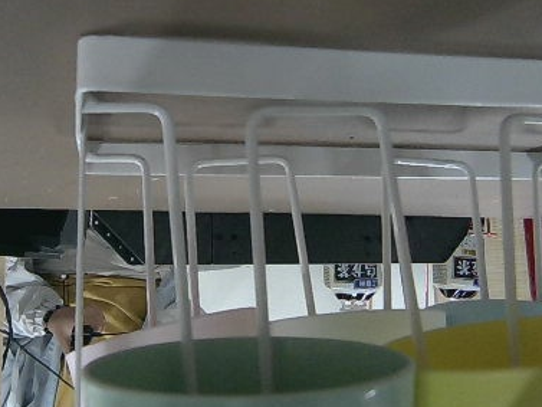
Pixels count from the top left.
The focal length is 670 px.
- Quick one: depth of point [13, 145]? Use cm. Just the number.
= 29.0
- Quick one: depth of point [49, 104]? Use cm. Just the number.
= 22.3
- Quick one: depth of point [306, 40]? Use cm. Just the number.
= 17.1
- Quick one: depth of point [446, 124]? Use cm. Just the number.
= 27.3
- Quick one: depth of point [361, 229]? Use cm. Just the number.
= 67.3
